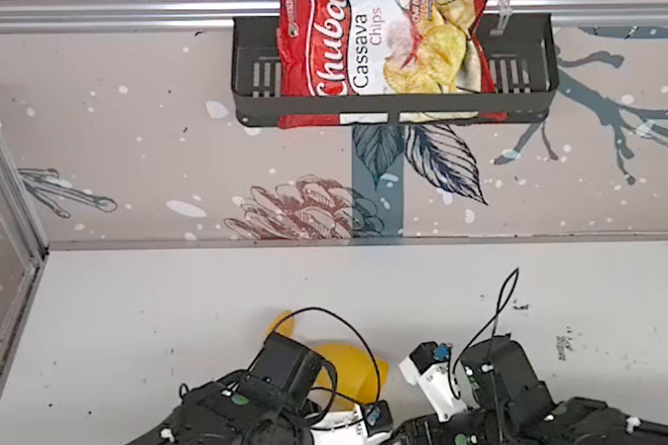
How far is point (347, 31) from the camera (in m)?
0.883
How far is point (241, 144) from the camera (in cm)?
113.7
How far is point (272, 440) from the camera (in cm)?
67.8
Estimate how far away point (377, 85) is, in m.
0.896
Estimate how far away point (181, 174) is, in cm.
117.3
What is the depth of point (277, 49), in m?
0.907
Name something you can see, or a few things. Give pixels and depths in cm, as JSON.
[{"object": "red cassava chips bag", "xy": [349, 46], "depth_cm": 88.4}]
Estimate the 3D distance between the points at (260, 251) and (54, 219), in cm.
35.1
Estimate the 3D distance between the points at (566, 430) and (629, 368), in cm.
45.2
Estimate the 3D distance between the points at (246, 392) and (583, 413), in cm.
32.1
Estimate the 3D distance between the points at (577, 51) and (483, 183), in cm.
25.7
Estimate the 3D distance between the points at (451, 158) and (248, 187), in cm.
33.1
